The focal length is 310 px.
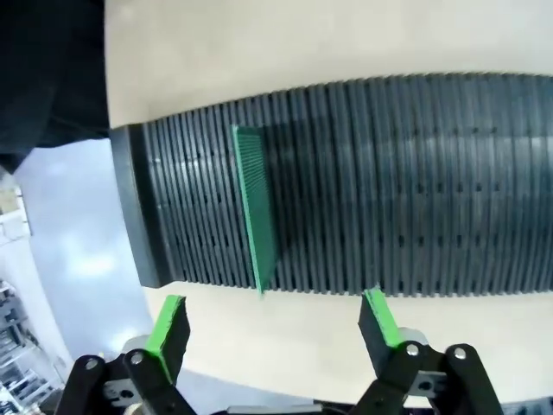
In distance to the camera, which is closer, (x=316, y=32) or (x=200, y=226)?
(x=316, y=32)

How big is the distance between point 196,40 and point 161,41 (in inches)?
1.99

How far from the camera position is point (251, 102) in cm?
25.4

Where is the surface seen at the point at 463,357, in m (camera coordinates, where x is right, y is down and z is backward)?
(0.062, 0.048, -0.083)

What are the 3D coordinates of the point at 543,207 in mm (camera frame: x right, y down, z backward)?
(209, -4, -182)

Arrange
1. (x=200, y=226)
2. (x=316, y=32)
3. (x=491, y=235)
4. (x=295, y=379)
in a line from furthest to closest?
(x=295, y=379) > (x=200, y=226) > (x=316, y=32) > (x=491, y=235)

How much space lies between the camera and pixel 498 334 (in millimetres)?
225

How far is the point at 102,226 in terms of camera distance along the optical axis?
1.672 m

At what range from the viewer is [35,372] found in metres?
3.253

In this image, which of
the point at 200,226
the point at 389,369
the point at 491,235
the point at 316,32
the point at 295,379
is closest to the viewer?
the point at 389,369

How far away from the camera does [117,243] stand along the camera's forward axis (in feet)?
5.409

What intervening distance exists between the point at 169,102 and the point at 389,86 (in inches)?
8.78

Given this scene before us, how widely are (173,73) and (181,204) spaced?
14.1 centimetres

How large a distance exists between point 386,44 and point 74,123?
48.1cm

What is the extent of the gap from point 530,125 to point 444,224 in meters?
0.106

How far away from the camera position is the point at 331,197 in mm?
249

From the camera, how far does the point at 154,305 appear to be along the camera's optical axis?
40.0 centimetres

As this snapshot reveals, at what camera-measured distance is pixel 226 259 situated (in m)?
0.304

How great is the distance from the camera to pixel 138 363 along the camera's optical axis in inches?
3.43

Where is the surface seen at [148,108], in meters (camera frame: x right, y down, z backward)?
(-0.145, -0.118, -0.323)

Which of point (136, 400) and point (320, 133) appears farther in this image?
point (320, 133)

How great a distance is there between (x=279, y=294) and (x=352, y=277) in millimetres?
81

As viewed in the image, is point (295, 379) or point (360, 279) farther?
point (295, 379)
